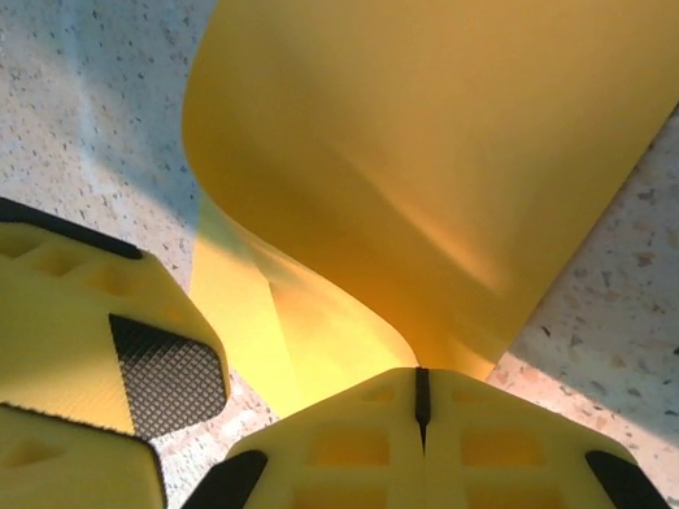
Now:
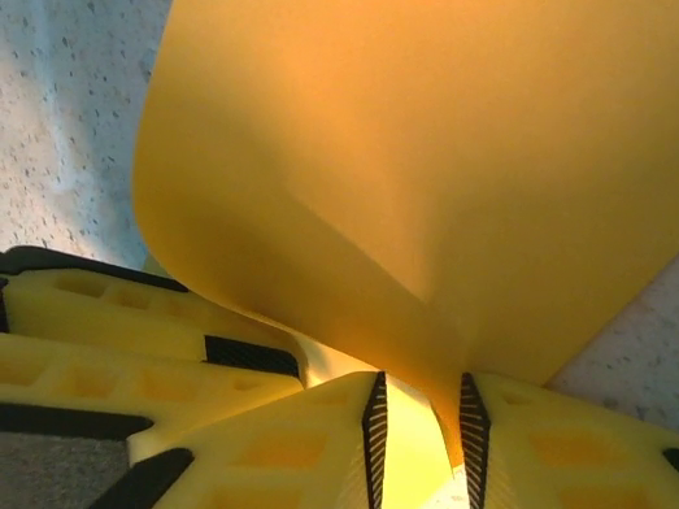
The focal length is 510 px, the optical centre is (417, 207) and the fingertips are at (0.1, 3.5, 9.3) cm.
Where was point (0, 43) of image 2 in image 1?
[39, 25]
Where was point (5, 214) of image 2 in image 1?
[46, 192]
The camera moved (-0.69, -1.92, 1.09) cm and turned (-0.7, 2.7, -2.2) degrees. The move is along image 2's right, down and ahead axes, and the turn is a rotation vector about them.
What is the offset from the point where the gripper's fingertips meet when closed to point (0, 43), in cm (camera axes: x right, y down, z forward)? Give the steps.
Same point in image 1: (39, 25)
Lens distortion: small
Without the rotation = (39, 25) rotated by (0.7, -2.7, 2.2) degrees = (6, -4)
Parallax in y = -4 − 43 = -47 px
Pixels from centre = -4 − 207 = -211 px
Depth = (focal length × move down − pixels from centre × move ahead) / parallax = (510 × (-1.92) − (-211) × 1.09) / (-47) = (-979.2 − (-229.99)) / (-47) = -749.21 / (-47) = 15.9 cm
Right of the camera ≈ -13.2 cm
Down from the camera ≈ -5.2 cm
From the fingertips = (right, down, depth) − fingertips = (-13.2, -5.2, 15.9) − (0.1, 3.5, 9.3) = (-13.3, -8.7, 6.6) cm
Is that point where the fingertips would close? no
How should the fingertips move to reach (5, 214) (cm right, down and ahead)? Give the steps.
Same point in image 1: (46, 192)
Lens distortion: small
Without the rotation = (46, 192) rotated by (0.7, -2.7, 2.2) degrees = (9, 170)
Parallax in y = 170 − 214 = -44 px
Pixels from centre = 170 − 207 = -37 px
Depth = (focal length × move down − pixels from centre × move ahead) / parallax = (510 × (-1.92) − (-37) × 1.09) / (-44) = (-979.2 − (-40.33)) / (-44) = -938.87 / (-44) = 21.3 cm
Right of the camera ≈ -17.4 cm
Down from the camera ≈ 0.3 cm
From the fingertips = (right, down, depth) − fingertips = (-17.4, 0.3, 21.3) − (0.1, 3.5, 9.3) = (-17.5, -3.2, 12.0) cm
Is that point where the fingertips would close? no
